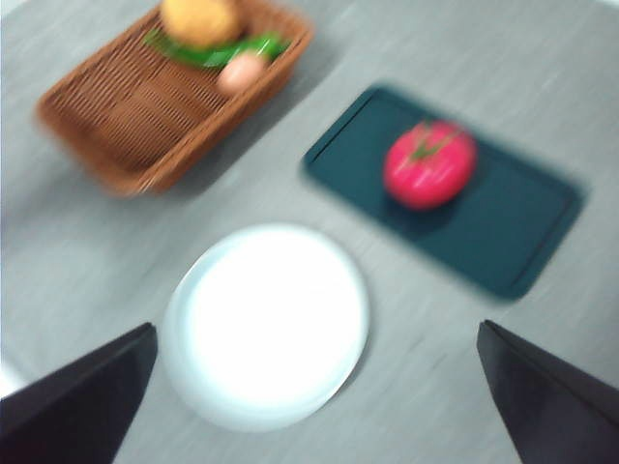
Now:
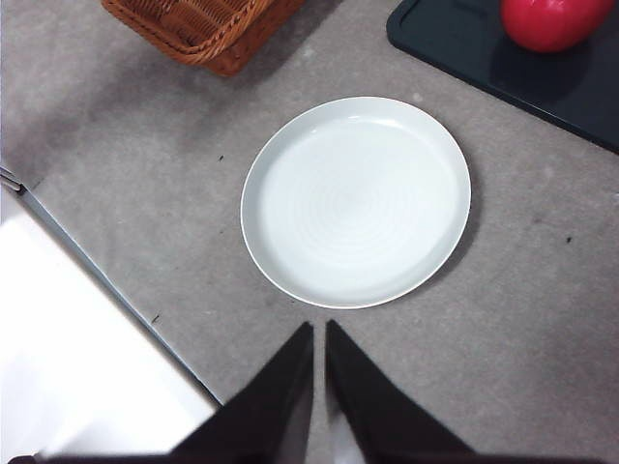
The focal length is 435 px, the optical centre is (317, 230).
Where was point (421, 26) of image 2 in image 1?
[330, 164]
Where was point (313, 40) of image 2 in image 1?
[241, 163]
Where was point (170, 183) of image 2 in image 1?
[98, 294]
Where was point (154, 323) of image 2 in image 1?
hidden
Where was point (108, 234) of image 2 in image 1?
[33, 344]
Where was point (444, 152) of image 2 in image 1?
[346, 281]
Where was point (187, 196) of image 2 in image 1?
[114, 308]
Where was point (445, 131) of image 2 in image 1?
[346, 265]
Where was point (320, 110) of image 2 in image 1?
[243, 236]
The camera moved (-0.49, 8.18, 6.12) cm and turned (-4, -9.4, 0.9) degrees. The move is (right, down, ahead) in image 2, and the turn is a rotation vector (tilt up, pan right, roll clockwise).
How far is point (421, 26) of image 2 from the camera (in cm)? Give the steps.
In image 1: (330, 164)
Lens distortion: small
With the camera's turn undone = (330, 164) rotated by (4, 9.4, -0.9) degrees = (402, 130)
Parallax in y = 130 − 26 = 104 px
Pixels from centre = 130 − 230 = -100 px
Depth = (focal length × move down − pixels from centre × move ahead) / parallax = (435 × 8.18 − (-100) × 6.12) / 104 = (3558.3 − (-612)) / 104 = 4170.3 / 104 = 40.1 cm
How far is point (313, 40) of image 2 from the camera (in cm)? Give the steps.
In image 1: (241, 163)
Lens distortion: small
With the camera's turn undone = (241, 163) rotated by (4, 9.4, -0.9) degrees = (311, 133)
Parallax in y = 133 − 40 = 93 px
Pixels from centre = 133 − 230 = -97 px
Depth = (focal length × move down − pixels from centre × move ahead) / parallax = (435 × 8.18 − (-97) × 6.12) / 93 = (3558.3 − (-593.64)) / 93 = 4151.94 / 93 = 44.6 cm
